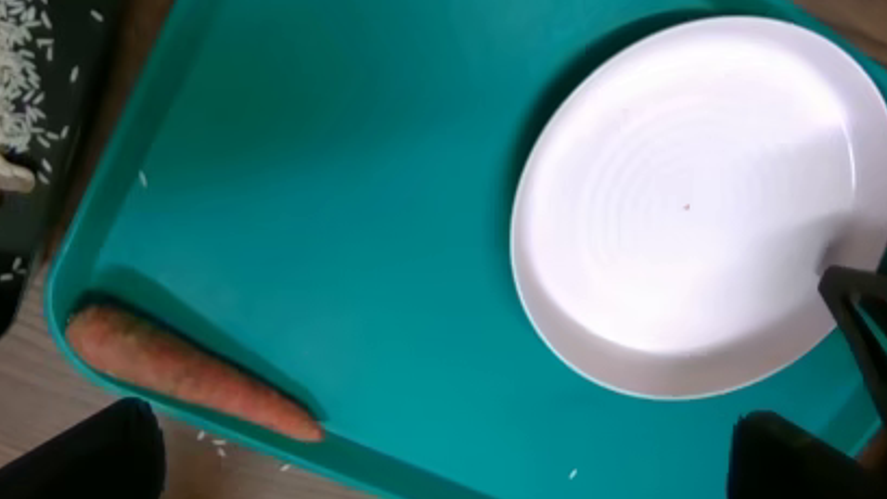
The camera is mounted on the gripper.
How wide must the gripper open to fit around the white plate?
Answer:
roughly 0.189m
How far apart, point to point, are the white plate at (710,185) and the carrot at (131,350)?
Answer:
About 0.273m apart.
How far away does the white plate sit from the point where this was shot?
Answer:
Maybe 0.332m.
